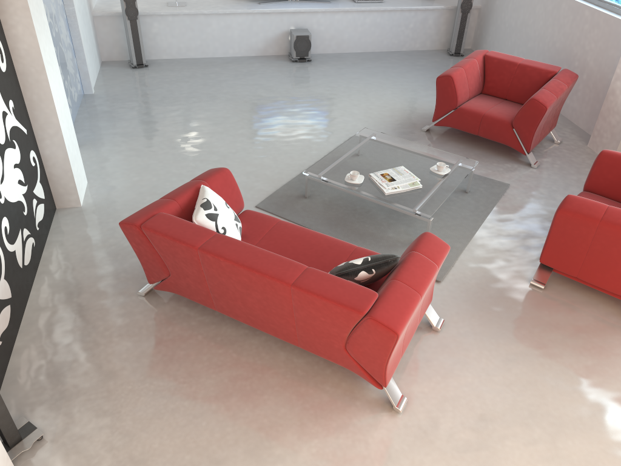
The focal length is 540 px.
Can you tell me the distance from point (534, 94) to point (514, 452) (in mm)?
3511

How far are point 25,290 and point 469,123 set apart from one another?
4296 mm

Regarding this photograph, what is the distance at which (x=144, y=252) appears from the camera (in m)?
3.29

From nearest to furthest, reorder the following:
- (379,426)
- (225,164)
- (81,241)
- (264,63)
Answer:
(379,426) → (81,241) → (225,164) → (264,63)

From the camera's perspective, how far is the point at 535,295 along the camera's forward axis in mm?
3826

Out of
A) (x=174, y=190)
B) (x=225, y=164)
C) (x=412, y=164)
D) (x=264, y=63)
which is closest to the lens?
(x=174, y=190)

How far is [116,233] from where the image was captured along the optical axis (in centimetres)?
426

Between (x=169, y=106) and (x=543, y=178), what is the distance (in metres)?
4.14

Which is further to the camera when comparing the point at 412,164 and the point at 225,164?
the point at 225,164

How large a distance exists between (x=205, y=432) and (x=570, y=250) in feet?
8.80

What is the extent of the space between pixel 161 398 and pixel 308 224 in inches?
75.5

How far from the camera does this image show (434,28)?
26.6 feet

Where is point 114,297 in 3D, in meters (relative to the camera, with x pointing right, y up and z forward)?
(-1.34, -0.44, 3.68)

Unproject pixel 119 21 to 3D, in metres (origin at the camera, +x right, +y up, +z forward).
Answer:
(-2.55, 2.82, 7.16)

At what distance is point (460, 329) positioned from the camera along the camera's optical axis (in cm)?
354

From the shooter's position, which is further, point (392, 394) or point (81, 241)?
point (81, 241)

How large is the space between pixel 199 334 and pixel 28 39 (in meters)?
2.35

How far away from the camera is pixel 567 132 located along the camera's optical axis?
19.8ft

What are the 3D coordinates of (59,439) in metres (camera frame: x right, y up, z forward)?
(-1.31, -1.08, 2.81)

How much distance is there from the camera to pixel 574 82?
550 centimetres

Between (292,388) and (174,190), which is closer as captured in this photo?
(292,388)

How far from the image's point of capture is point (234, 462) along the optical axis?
2.74 meters

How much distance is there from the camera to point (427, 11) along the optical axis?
7.92 metres
